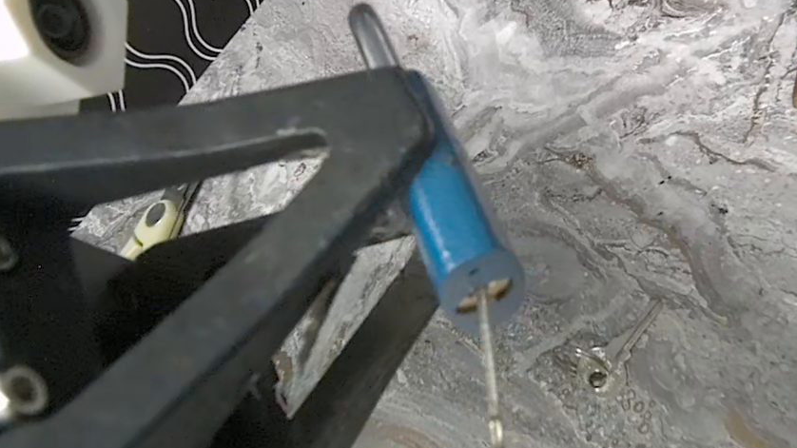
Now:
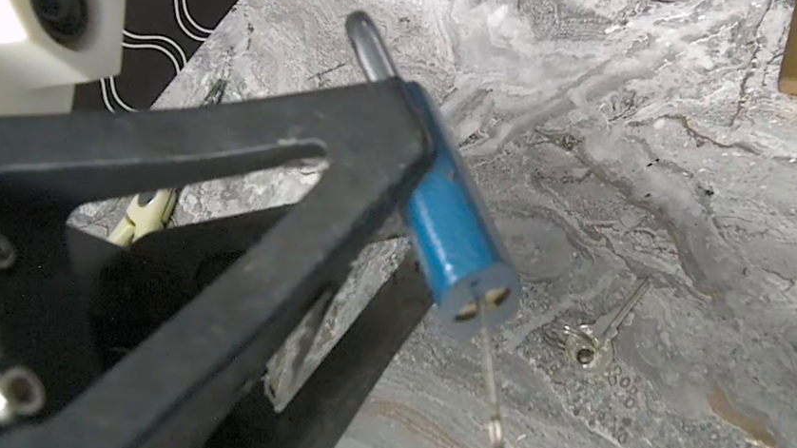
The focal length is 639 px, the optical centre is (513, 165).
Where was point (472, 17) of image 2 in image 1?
[480, 34]
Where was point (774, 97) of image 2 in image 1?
[789, 113]
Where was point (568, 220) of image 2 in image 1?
[578, 239]
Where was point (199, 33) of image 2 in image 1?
[208, 53]
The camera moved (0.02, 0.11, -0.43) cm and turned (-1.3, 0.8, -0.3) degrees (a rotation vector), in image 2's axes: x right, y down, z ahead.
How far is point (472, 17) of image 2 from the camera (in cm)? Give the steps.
In image 1: (480, 34)
Lens distortion: small, but non-square pixels can throw off triangulation
Estimated depth ≈ 37.5 cm
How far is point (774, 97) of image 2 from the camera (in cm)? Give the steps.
In image 1: (789, 113)
Lens distortion: small
Without the rotation = (789, 113) rotated by (1.3, -0.8, 0.3) degrees = (779, 100)
Disparity in x = 779 − 774 = 5 px, too small to triangulate
Estimated depth ≈ 27.9 cm
